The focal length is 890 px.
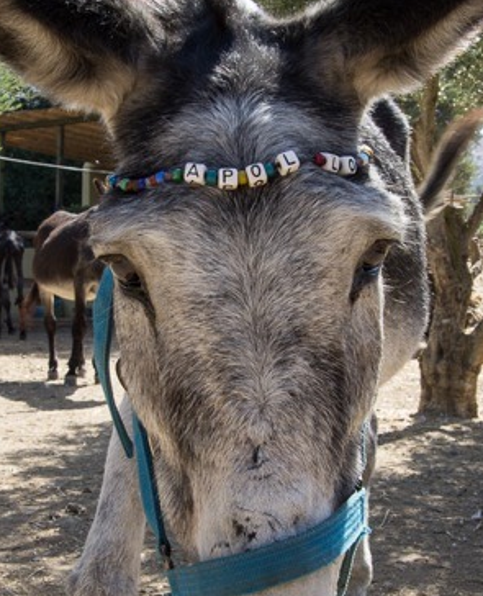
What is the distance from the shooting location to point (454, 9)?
2.33 meters

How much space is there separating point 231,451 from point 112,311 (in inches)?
49.2

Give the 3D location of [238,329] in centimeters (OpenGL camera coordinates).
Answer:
(-1, -6, -179)

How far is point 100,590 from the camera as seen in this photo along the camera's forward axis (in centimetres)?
287

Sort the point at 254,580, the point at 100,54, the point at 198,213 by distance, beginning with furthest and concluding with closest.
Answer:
the point at 100,54, the point at 198,213, the point at 254,580

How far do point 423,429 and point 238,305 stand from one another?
22.7ft

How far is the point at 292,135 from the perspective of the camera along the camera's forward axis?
6.75ft

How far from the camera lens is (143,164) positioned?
6.93 ft

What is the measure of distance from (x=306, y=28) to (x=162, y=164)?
648 millimetres

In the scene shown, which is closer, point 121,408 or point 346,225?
point 346,225

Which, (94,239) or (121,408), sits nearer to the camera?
(94,239)

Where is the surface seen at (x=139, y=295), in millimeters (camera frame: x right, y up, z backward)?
(-232, 5, -2048)

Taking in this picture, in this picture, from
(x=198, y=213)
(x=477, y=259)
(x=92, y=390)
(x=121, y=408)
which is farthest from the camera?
(x=477, y=259)

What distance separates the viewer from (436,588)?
4615 mm

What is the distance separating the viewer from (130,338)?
219 centimetres

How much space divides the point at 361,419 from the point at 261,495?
1.49 ft

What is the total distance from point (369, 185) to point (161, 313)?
0.59 metres

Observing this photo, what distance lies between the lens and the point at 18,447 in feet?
26.4

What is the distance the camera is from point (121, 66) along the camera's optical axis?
2.33 metres

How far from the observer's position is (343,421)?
1.90 m

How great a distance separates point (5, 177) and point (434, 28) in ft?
92.6

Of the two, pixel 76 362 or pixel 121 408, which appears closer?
pixel 121 408

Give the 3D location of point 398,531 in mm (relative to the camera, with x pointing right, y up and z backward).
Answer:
(990, -1470, -5604)
